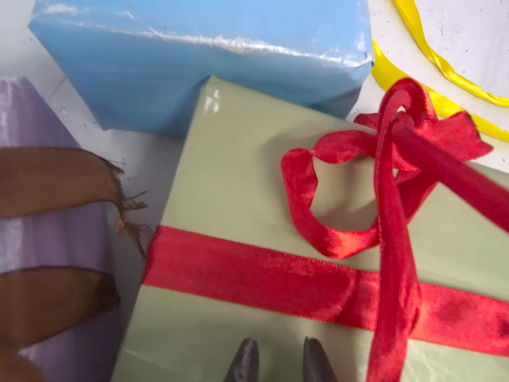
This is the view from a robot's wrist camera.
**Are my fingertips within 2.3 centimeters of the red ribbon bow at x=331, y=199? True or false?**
false

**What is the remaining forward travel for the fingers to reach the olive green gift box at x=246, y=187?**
1.5 inches

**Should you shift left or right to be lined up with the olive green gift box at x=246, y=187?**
left

